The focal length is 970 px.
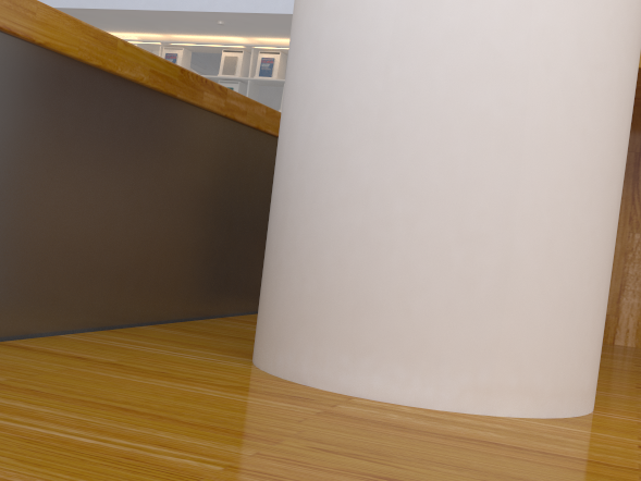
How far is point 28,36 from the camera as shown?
3.69 ft

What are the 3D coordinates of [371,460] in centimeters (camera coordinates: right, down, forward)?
(4, 17, 75)

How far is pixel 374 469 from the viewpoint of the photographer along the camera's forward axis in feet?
2.38

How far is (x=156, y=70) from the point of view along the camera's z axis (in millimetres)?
1433

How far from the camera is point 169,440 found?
732 mm

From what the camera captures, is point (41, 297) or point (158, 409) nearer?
point (158, 409)

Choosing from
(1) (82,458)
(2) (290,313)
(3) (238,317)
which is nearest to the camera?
(1) (82,458)

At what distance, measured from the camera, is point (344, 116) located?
3.55ft

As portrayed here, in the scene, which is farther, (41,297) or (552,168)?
(41,297)

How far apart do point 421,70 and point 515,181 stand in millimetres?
154

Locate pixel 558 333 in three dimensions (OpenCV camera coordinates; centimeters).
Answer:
(26, 10, 107)

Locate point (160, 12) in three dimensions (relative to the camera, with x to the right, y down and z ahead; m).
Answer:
(-1.54, -2.19, 9.26)

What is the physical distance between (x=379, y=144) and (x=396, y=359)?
23cm

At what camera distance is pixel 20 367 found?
970mm

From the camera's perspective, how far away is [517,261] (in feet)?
3.43

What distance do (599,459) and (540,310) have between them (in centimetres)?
22

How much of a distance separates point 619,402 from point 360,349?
16.8 inches

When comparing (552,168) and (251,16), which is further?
(251,16)

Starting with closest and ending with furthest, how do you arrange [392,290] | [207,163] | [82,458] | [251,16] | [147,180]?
1. [82,458]
2. [392,290]
3. [147,180]
4. [207,163]
5. [251,16]

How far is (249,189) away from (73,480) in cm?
130

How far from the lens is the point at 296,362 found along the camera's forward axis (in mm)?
1103

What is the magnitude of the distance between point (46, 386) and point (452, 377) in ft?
1.39

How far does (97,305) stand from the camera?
136cm
